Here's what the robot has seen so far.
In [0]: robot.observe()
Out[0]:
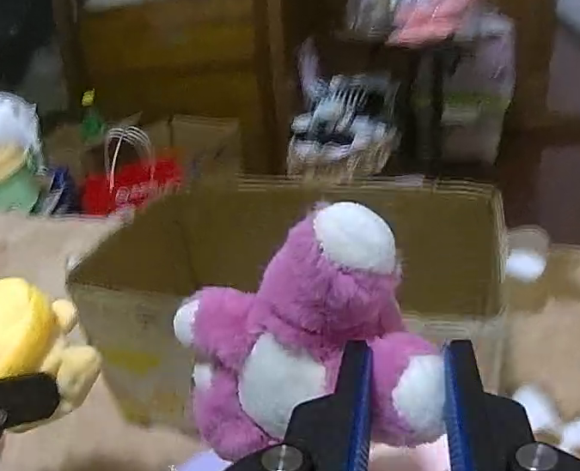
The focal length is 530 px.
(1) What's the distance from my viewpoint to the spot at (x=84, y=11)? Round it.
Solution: The depth is 151 cm.
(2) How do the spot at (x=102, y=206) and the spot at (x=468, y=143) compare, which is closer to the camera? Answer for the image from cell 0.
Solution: The spot at (x=102, y=206) is the nearer one.
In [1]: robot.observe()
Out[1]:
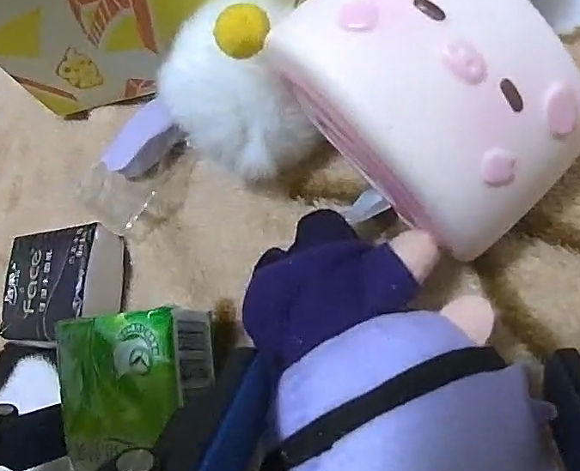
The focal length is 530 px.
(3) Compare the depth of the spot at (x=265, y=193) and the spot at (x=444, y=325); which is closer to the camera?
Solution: The spot at (x=444, y=325) is closer to the camera.
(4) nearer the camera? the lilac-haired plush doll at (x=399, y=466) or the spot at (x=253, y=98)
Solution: The lilac-haired plush doll at (x=399, y=466), by the look of it.
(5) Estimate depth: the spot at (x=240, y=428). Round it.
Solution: Estimated at 10 cm.
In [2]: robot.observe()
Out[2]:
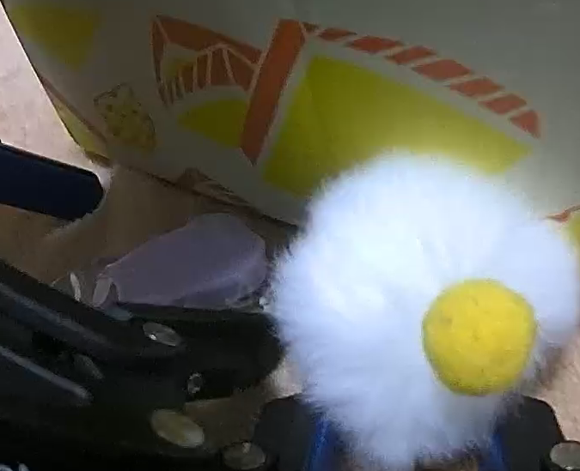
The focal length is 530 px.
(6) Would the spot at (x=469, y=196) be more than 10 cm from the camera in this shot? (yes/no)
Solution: no
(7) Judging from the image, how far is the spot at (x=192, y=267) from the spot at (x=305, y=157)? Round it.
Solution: roughly 4 cm
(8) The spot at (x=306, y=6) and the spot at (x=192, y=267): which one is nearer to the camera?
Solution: The spot at (x=306, y=6).
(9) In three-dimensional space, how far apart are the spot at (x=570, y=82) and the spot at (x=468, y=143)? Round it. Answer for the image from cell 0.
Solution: About 61 cm.
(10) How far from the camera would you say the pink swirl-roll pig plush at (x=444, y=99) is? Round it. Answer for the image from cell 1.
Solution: I'd say 10 cm.
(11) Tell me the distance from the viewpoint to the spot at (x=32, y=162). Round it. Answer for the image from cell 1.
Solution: Somewhere near 27 cm.
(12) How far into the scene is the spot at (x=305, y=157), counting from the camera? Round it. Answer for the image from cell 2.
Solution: About 11 cm.
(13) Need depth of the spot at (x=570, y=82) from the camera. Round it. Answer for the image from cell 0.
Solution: I'd say 176 cm.
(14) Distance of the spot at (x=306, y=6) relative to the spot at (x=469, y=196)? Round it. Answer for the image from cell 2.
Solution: Straight line: 4 cm.
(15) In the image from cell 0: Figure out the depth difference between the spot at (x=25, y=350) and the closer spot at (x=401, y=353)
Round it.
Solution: I'd say 8 cm.
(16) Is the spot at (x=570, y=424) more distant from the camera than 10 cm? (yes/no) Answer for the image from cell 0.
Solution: yes
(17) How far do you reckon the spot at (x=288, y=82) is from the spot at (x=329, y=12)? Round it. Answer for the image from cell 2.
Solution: Roughly 2 cm.
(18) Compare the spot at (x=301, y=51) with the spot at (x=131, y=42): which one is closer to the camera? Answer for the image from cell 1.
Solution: I'd say the spot at (x=301, y=51).
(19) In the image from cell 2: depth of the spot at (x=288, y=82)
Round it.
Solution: Depth: 10 cm.
